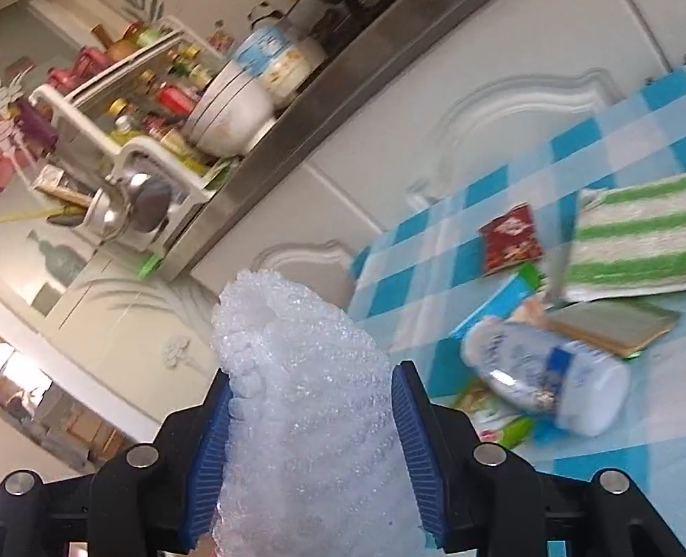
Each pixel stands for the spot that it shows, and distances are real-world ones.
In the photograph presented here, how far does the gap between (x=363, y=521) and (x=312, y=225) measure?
53.0cm

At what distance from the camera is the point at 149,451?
0.075 m

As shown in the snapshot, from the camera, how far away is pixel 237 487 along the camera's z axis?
98 millimetres

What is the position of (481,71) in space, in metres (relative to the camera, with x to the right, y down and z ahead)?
(0.139, -0.203, 0.374)

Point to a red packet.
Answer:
(511, 241)

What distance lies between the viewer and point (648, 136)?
0.280m

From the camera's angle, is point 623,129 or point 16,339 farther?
point 16,339

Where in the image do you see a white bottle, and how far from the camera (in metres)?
(549,370), 0.182 metres

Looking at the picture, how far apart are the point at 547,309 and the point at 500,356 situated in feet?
0.199

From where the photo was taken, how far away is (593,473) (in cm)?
17.6

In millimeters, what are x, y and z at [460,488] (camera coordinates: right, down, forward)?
(22, 39, 72)

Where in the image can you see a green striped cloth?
(661, 230)

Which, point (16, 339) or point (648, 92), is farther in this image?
point (16, 339)

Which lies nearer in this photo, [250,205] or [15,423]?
[250,205]

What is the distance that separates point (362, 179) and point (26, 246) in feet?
2.225

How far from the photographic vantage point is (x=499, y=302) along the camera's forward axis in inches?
11.26

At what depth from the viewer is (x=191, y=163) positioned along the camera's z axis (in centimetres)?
62.6

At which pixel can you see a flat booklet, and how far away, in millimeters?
(619, 324), 191 millimeters

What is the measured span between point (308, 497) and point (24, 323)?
768 millimetres

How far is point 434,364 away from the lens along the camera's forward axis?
333 mm

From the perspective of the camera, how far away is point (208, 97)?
512 mm
